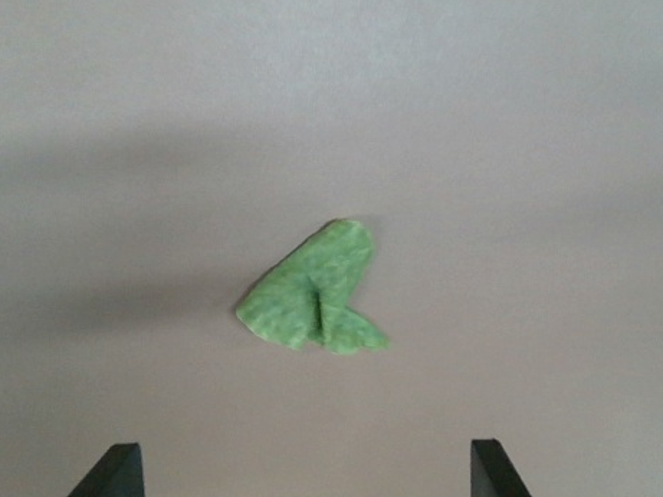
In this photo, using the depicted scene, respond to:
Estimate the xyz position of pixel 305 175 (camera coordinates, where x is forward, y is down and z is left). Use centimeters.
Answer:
(41.0, -5.3, 1.9)

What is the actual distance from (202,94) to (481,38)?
0.203 metres

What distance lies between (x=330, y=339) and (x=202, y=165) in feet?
0.539

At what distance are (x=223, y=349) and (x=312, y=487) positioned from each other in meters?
0.156

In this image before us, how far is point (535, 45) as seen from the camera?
40.6 cm

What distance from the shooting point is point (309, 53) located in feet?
1.267

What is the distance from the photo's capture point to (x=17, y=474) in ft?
1.463

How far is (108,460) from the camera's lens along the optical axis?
138mm

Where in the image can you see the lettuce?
(338, 280)

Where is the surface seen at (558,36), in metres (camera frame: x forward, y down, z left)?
(0.407, -0.158, -0.169)

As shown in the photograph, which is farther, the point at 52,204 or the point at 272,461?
the point at 272,461

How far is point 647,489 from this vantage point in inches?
21.64

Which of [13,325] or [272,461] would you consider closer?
[13,325]

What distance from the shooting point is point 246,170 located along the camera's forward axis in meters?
0.403

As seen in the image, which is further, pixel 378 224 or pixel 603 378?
pixel 603 378

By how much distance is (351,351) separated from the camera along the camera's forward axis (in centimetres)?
44.8

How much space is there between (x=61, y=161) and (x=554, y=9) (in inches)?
14.46

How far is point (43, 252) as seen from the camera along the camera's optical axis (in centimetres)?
39.9
